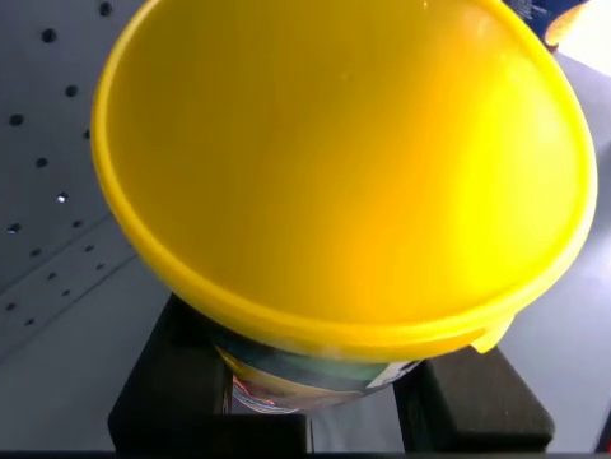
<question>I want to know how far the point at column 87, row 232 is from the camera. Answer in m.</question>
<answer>0.23 m</answer>
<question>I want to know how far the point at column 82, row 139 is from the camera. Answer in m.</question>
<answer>0.20 m</answer>
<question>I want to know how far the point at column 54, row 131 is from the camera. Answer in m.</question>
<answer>0.18 m</answer>
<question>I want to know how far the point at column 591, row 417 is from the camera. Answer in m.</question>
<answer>0.25 m</answer>
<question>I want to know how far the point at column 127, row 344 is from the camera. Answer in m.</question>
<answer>0.24 m</answer>
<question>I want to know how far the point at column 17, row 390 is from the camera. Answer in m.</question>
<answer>0.22 m</answer>
